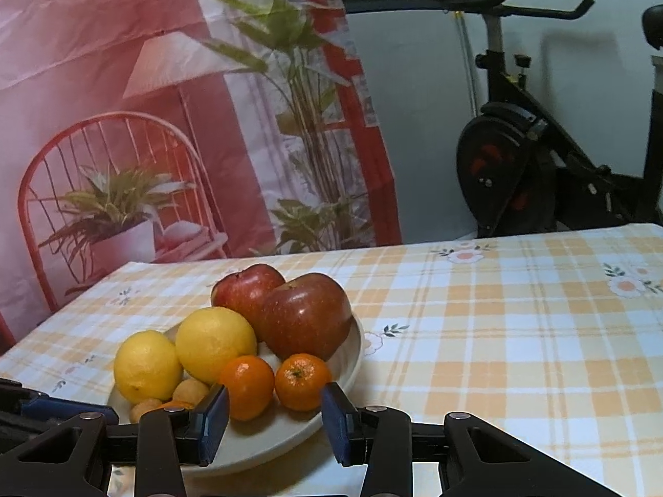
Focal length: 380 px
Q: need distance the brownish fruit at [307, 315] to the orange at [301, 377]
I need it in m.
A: approximately 0.041 m
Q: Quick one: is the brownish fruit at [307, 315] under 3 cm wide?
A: no
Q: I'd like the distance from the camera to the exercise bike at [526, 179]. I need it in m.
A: approximately 0.963 m
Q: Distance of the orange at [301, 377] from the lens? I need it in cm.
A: approximately 22.2 cm
